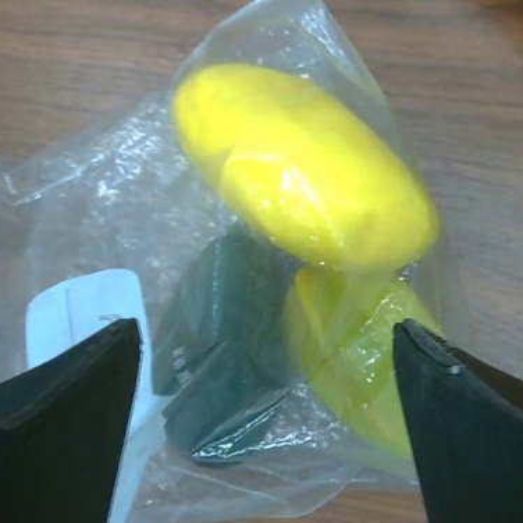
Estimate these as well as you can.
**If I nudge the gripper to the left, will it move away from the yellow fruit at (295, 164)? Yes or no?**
yes

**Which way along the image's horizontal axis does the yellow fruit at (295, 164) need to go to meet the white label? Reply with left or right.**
left

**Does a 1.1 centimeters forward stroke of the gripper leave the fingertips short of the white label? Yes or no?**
yes

